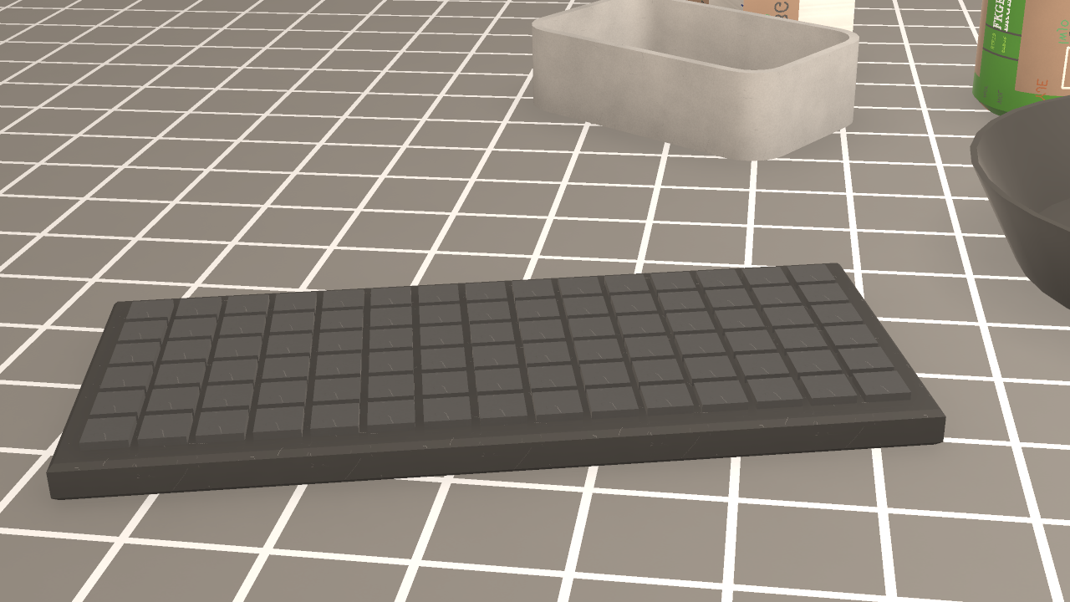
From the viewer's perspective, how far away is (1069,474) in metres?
0.486

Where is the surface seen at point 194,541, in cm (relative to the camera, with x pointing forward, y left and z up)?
(46.0, 10.7, -7.6)

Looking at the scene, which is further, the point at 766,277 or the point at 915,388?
the point at 766,277

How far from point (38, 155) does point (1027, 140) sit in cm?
51.7

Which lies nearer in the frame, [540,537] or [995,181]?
[540,537]

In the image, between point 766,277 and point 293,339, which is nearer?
point 293,339

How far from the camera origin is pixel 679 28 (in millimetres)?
898

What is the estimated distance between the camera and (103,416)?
1.646 ft

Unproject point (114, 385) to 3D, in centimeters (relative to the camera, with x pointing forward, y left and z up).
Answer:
(52.0, 15.0, -3.0)

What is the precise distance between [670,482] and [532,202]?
10.36 inches

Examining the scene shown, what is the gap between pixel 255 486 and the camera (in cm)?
48.6

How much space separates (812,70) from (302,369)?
36.8 cm

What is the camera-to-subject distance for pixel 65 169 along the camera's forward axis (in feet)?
2.555

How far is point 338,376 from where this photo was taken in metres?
0.525

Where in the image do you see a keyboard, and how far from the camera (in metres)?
(485, 380), 0.518 metres

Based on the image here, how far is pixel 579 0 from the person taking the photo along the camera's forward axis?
43.29 inches

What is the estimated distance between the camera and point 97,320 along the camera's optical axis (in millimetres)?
608

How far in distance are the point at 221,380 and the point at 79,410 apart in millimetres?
49
